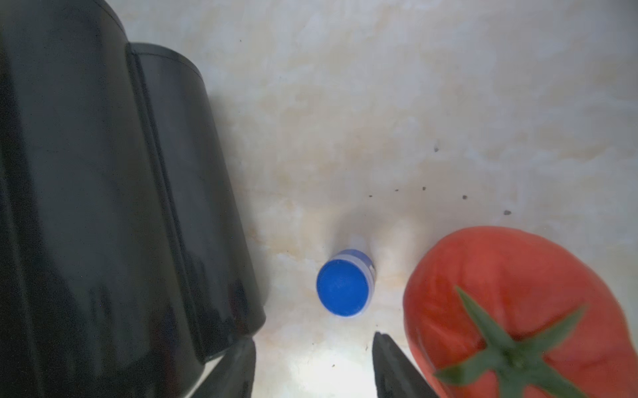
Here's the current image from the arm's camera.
From the fingertips, how far forward (along the gripper axis) is the blue can seen at (344, 283)? 3.9cm
Could you tell me how far to the left or right the red tomato seen at (500, 293) is from the fingers? right by 7.2cm
Does the ray from the fingers go within 0.8cm of the blue can seen at (344, 283)? no
How far do you have to raise or lower the gripper, in its own frame, to point straight at the red tomato seen at (500, 293)? up by 2.2cm
